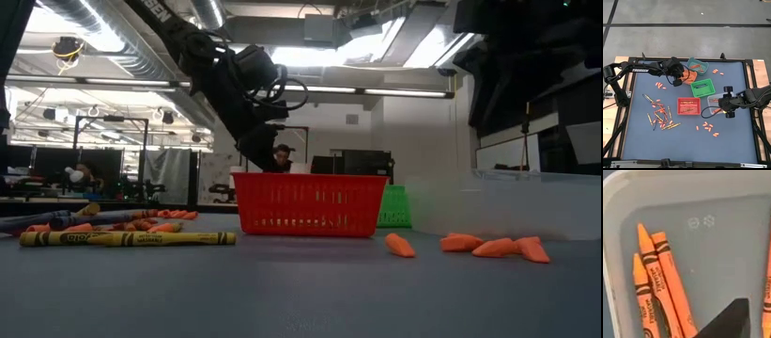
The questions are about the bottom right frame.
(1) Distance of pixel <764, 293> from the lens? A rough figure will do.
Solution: 23 cm
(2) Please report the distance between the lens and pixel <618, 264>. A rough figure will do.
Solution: 22 cm
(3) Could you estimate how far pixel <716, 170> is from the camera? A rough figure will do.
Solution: 17 cm
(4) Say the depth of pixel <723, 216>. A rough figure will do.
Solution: 23 cm
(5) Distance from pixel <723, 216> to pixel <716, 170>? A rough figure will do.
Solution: 6 cm
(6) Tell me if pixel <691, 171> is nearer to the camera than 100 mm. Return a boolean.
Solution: False
